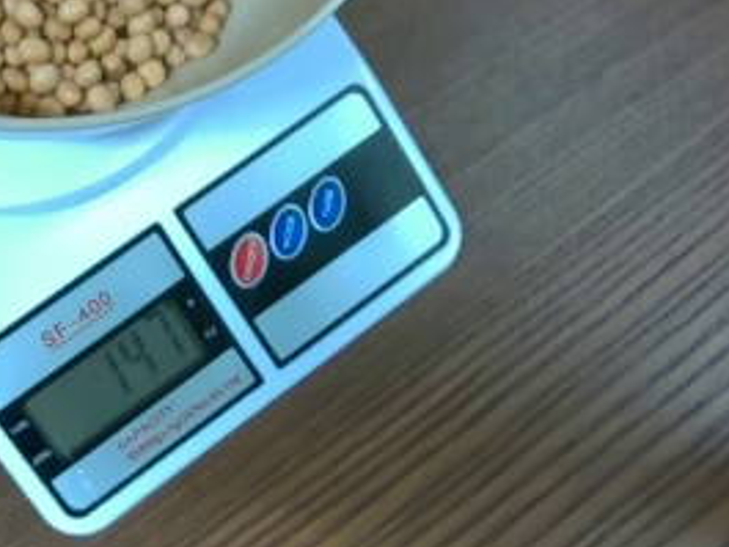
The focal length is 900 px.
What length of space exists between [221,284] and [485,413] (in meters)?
0.100

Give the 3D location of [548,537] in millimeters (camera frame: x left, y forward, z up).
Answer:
(-58, 302, -86)

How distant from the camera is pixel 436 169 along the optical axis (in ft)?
0.990

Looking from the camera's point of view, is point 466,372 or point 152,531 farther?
point 466,372

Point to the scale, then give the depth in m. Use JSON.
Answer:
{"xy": [218, 273], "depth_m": 0.253}

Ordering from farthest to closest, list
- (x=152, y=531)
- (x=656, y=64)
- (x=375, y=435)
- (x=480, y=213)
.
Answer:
(x=656, y=64) → (x=480, y=213) → (x=375, y=435) → (x=152, y=531)

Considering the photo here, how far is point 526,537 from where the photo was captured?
299 millimetres

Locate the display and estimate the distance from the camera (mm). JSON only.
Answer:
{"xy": [116, 383], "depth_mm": 240}

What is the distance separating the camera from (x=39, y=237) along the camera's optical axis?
23.1cm

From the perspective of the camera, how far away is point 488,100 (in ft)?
1.020

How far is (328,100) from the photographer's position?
26.7 centimetres

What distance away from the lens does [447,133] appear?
30.5 cm

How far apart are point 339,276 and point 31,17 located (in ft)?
0.372

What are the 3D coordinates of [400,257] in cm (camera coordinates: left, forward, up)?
(-0.9, 27.7, 0.5)

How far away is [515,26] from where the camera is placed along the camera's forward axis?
31.7 centimetres

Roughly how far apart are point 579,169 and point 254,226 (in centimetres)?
11.9

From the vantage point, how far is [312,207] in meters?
0.265

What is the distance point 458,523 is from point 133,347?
121 millimetres

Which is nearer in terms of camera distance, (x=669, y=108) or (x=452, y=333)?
(x=452, y=333)
